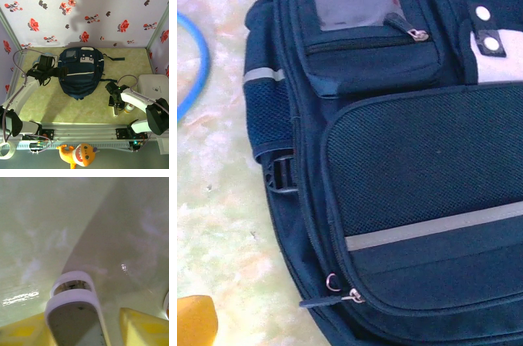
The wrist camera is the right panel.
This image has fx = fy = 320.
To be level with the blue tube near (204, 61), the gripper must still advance 0.280 metres.
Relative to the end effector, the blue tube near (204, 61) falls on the left.
